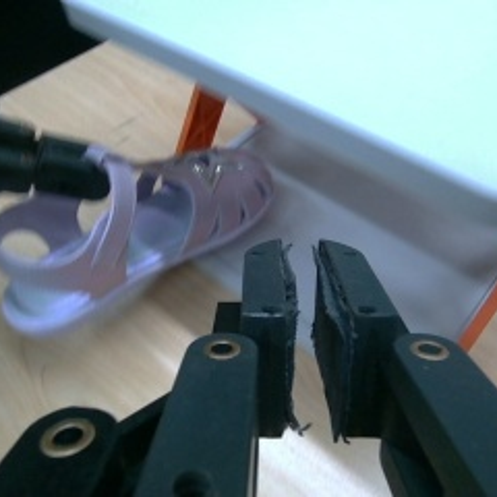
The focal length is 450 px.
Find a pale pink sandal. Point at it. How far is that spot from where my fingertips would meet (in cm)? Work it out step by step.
Where the fingertips would meet: at (297, 274), depth ≈ 11.2 cm
Pale pink sandal: at (166, 222), depth ≈ 26.4 cm
Forward = object depth - fingertip depth = 26.4 - 11.2 = 15.2 cm
Right of the fingertips ≈ -6.5 cm
Down from the fingertips ≈ -2.1 cm
Distance = √(forward² + right² + down²) = √(15.2² + (-6.5)² + (-2.1)²) = 16.7 cm
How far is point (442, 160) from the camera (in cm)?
12.6
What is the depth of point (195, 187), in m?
0.262
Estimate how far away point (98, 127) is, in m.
0.429
